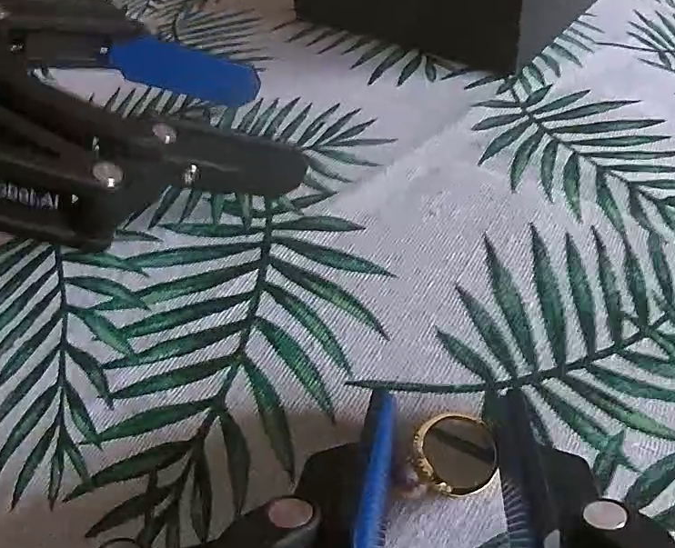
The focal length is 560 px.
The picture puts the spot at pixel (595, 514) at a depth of 0.071 meters.
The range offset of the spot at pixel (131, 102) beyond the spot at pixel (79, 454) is 0.109 meters.
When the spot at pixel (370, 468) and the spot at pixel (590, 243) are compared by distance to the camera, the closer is the spot at pixel (370, 468).
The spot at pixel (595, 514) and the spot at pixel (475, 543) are 0.046 meters apart.
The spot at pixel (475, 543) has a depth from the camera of 0.110 meters.
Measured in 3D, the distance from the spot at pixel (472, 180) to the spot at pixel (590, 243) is 0.045 meters.
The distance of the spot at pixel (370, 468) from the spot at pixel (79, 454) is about 0.090 meters.
